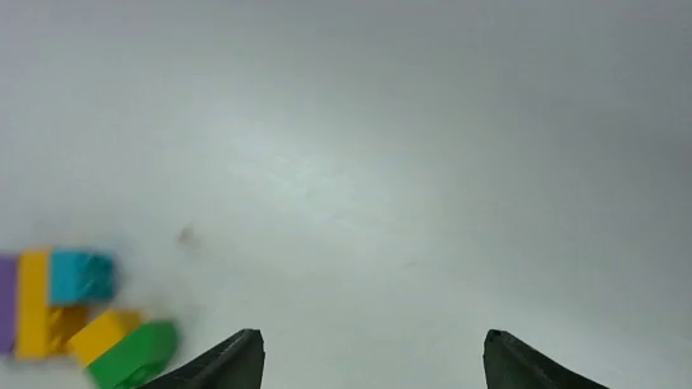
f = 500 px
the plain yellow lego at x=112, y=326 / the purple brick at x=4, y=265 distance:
80 millimeters.
